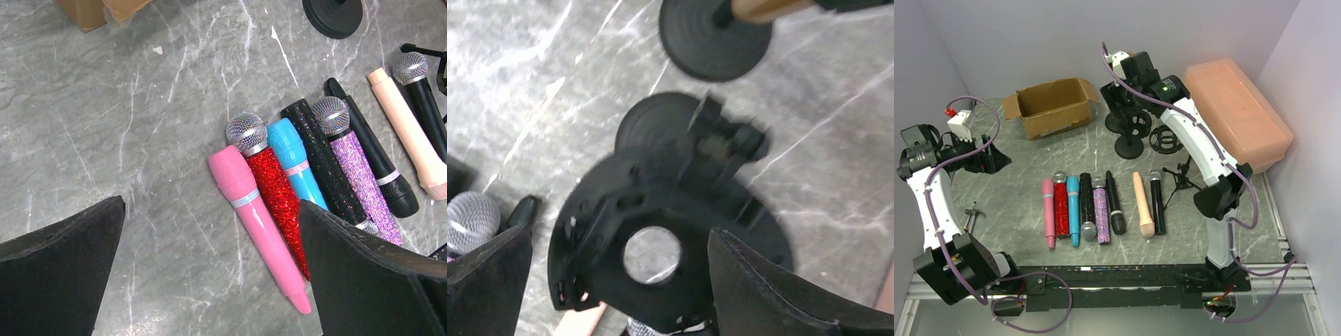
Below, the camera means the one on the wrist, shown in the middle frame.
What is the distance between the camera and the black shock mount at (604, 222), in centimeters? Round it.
About 18 cm.

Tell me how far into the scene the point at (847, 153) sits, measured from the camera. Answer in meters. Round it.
About 0.43 m.

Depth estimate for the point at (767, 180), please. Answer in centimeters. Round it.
About 42 cm.

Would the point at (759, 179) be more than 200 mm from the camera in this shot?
Yes.

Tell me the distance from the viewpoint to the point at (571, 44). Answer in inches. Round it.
About 15 in.

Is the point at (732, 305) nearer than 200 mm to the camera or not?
Yes.

